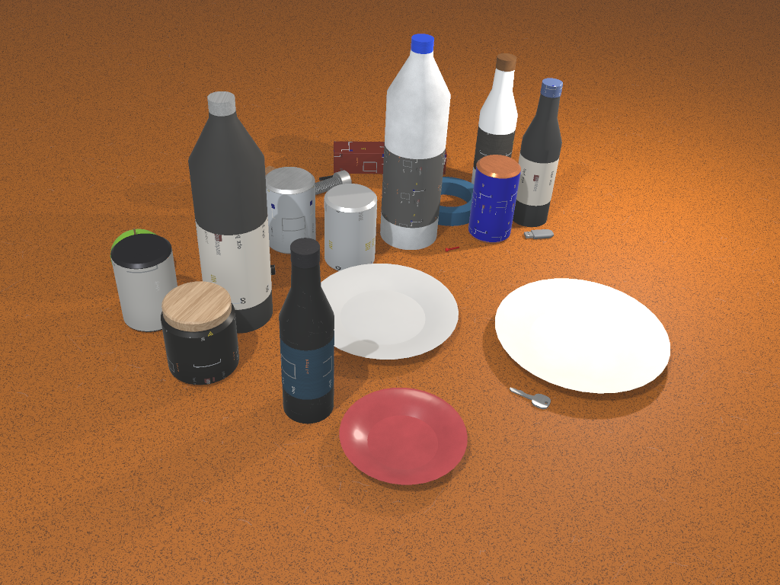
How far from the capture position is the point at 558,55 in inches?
73.37

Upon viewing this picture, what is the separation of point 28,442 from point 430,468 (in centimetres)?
44.7

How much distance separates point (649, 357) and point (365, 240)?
0.413m

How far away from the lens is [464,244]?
1.247m

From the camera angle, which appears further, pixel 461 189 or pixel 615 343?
pixel 461 189

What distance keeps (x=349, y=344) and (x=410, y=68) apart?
37.5 centimetres

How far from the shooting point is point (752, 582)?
2.653 feet

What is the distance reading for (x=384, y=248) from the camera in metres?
1.229

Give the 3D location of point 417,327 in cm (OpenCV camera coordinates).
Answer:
(3.6, 4.6, 108.4)

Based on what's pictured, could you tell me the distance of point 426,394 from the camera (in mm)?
967

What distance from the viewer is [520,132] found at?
155.2 centimetres

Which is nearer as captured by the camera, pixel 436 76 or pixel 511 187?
pixel 436 76

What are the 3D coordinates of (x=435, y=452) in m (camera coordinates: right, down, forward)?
(0.051, 0.180, 0.915)

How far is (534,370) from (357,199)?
339 millimetres

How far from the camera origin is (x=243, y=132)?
926mm

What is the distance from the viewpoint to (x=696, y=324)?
1123mm
